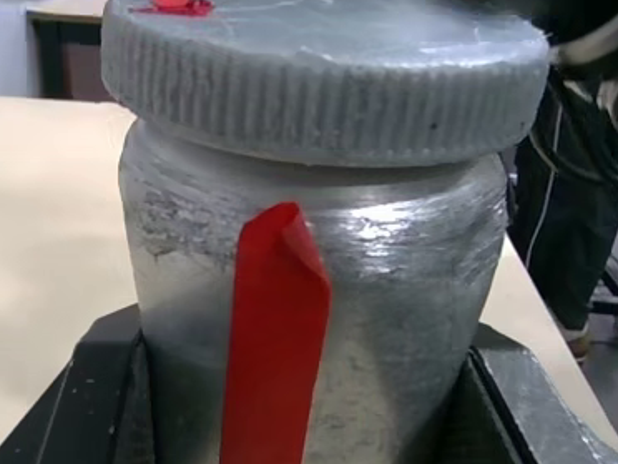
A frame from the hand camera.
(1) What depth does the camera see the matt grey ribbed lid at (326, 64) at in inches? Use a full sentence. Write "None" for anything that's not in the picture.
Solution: Measured from the camera, the matt grey ribbed lid at (326, 64) is 2.3 inches away.
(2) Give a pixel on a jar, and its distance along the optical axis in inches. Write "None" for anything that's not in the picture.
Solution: (306, 433), 2.7 inches
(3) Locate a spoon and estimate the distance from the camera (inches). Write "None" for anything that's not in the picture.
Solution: None
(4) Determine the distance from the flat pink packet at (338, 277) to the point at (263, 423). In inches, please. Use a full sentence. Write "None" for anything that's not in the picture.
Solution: None
